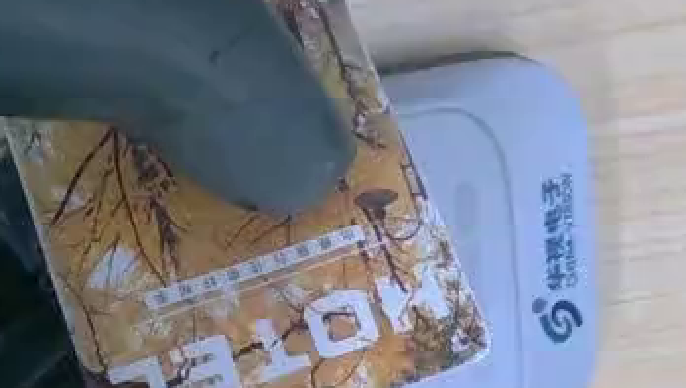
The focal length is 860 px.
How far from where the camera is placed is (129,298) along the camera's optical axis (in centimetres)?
11.9

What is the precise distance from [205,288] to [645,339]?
14.2 cm

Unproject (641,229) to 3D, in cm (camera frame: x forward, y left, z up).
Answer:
(21.1, -7.3, -0.9)

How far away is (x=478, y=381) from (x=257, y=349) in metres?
0.077

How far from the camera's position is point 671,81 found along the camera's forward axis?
202mm

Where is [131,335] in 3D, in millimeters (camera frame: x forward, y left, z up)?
(118, 30, -20)

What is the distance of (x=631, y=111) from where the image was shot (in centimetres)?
20.3

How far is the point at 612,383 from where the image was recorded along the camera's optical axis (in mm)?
223

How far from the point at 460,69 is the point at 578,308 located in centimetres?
5.8

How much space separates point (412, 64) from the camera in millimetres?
192

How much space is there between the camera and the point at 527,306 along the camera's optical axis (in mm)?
183

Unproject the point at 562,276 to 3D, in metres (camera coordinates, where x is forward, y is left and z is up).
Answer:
(0.184, -0.047, -0.018)

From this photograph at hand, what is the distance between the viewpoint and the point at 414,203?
0.427 ft

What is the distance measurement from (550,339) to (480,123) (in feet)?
0.165

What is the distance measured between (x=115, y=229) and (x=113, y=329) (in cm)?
1.4

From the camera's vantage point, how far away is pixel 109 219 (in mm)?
120

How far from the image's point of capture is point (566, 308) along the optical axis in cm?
18.5
